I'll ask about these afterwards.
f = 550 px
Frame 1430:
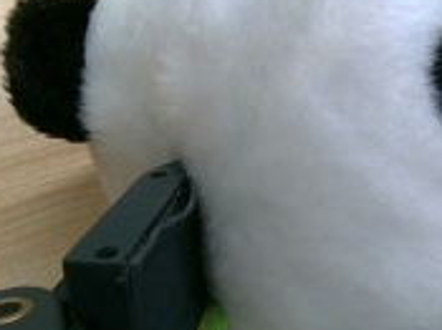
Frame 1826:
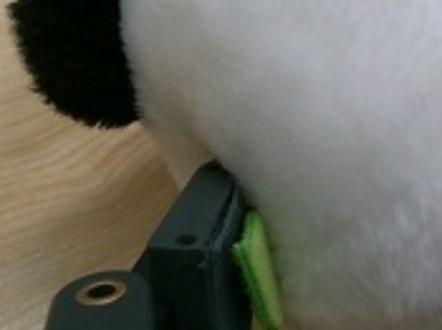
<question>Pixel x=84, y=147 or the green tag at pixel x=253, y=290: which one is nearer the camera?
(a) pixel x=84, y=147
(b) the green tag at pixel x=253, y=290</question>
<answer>b</answer>
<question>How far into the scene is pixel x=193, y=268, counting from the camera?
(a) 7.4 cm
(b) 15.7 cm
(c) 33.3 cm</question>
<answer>a</answer>
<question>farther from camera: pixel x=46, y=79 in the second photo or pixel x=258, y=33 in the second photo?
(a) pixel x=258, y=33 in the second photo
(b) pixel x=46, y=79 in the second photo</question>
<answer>b</answer>
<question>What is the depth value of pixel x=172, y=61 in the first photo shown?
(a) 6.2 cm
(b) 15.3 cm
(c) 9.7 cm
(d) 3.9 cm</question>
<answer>c</answer>
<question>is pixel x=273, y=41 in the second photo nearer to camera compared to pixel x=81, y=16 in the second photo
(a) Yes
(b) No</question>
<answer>a</answer>
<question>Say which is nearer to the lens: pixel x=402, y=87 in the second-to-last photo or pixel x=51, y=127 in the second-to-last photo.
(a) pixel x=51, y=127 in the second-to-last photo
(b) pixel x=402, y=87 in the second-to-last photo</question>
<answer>b</answer>
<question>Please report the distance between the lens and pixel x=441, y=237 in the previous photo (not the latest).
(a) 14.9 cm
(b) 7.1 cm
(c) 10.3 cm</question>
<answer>b</answer>
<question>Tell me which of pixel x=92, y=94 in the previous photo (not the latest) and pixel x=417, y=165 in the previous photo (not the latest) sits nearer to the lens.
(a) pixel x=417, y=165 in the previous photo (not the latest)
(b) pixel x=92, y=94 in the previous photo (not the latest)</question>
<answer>a</answer>
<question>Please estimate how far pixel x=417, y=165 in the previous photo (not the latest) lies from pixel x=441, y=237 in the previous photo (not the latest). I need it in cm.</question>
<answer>1.1 cm</answer>
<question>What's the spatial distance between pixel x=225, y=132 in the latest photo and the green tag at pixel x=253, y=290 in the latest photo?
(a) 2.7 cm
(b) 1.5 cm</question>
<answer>a</answer>
